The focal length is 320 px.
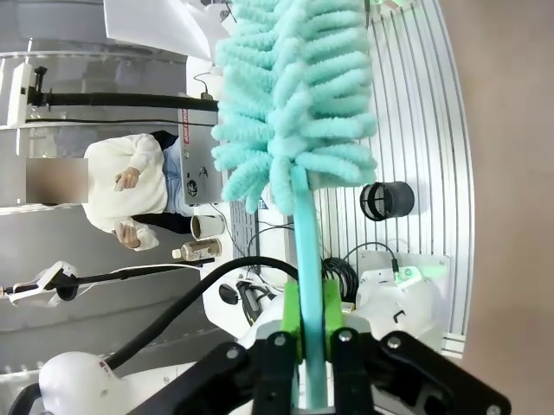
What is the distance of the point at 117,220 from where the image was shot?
4.479ft

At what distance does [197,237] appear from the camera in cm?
100.4

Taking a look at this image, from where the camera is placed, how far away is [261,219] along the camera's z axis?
0.877 metres

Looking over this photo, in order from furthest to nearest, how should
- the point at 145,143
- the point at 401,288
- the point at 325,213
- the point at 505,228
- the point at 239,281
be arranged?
1. the point at 145,143
2. the point at 239,281
3. the point at 325,213
4. the point at 401,288
5. the point at 505,228

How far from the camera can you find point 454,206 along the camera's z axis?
49.0 cm

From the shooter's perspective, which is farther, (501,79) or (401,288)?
(401,288)

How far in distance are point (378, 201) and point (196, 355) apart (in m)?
2.283

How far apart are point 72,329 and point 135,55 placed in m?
2.299

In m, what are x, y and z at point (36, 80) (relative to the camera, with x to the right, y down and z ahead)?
(-0.285, -0.165, 0.283)

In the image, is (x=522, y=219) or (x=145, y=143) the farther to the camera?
(x=145, y=143)

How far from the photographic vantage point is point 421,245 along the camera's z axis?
547 mm

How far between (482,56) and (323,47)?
1.330ft

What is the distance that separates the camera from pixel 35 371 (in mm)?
1749

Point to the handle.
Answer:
(304,259)

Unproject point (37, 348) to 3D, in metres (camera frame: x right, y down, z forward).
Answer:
(-1.784, 1.019, 1.790)

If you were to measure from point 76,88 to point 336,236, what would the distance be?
2.459 metres

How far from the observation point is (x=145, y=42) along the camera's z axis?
1.783ft

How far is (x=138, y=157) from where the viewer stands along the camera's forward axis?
1.328 metres
